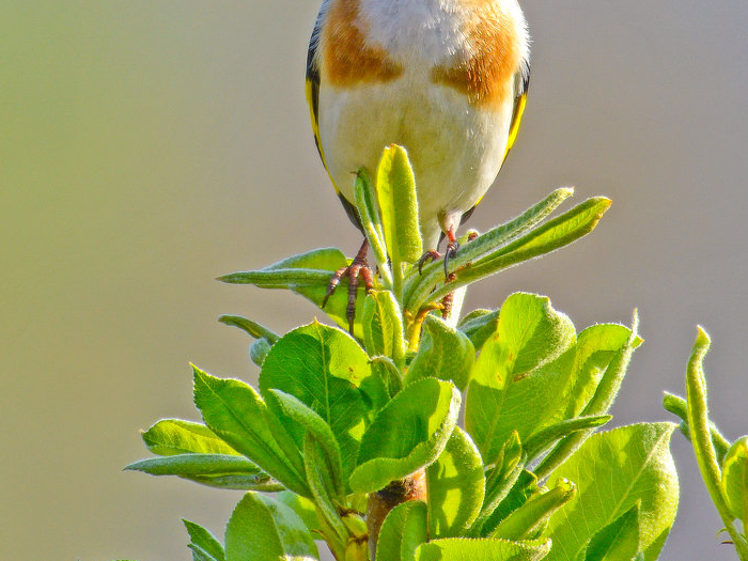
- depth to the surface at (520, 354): 0.43m.
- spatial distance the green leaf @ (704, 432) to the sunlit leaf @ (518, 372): 0.05m.
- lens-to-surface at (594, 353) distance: 0.44m.
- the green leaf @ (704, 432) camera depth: 0.41m.
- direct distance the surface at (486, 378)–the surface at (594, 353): 0.03m.
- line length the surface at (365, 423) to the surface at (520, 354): 0.04m.
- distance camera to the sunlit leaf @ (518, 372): 0.43m.
